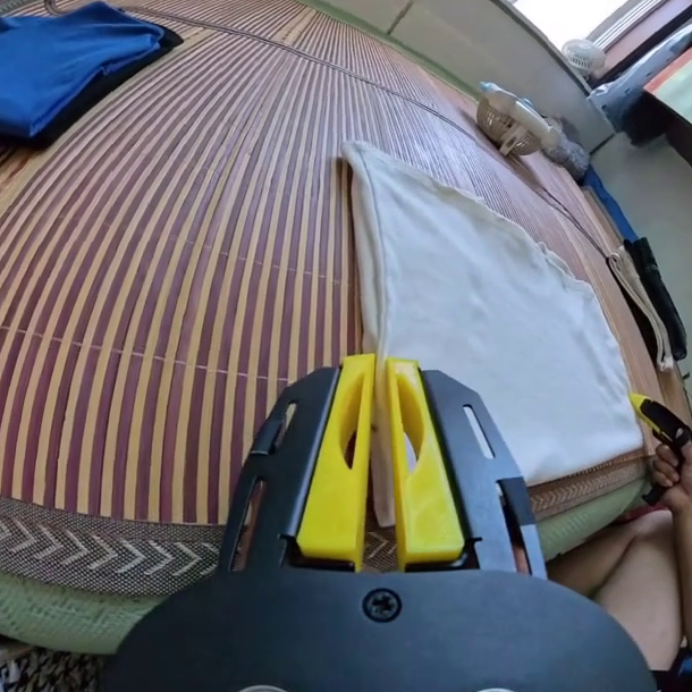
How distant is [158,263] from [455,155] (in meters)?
0.905

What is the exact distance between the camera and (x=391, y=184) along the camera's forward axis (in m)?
0.503

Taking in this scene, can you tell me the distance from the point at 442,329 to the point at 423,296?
0.178 feet

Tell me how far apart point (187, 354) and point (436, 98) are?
1594mm

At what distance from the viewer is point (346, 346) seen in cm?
37.5

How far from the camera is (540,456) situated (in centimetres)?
44.9

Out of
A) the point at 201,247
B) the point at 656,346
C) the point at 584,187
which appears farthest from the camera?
the point at 584,187

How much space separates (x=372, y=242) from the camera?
42.0 centimetres

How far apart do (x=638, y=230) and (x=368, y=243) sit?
3.509m

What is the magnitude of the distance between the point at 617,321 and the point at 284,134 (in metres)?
1.373

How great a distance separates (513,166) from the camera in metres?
1.317

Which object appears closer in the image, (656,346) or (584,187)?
(656,346)

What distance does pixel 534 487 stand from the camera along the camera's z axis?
444 mm

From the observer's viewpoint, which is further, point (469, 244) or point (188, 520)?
point (469, 244)

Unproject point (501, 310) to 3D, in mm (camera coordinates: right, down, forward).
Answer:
(289, -69, 550)

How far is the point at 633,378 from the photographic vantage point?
2.879 ft

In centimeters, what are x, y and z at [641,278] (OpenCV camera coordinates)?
(159.7, -39.4, 125.0)

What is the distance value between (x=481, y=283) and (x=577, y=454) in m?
0.402

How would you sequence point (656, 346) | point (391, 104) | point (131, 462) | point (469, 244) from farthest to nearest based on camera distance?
1. point (656, 346)
2. point (391, 104)
3. point (469, 244)
4. point (131, 462)

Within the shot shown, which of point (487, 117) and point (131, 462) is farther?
point (487, 117)

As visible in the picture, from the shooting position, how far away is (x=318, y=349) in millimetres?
354

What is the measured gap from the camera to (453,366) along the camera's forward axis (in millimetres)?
424

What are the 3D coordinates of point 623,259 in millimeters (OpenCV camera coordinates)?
(1546, -514, 1336)
